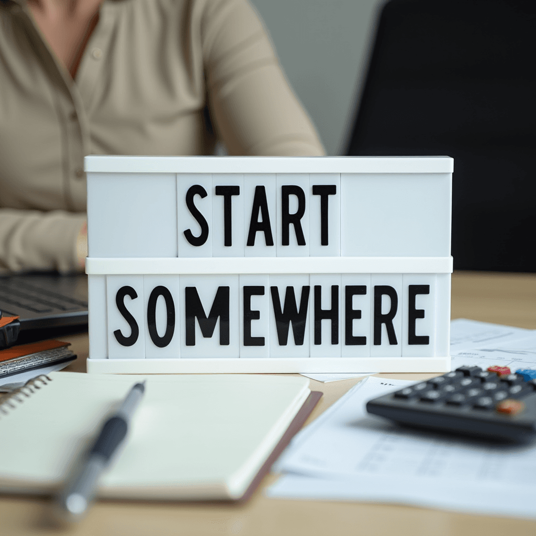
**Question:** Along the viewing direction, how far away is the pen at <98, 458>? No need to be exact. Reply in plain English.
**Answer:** It's 0.47 m away.

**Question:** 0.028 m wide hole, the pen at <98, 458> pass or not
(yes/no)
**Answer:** yes

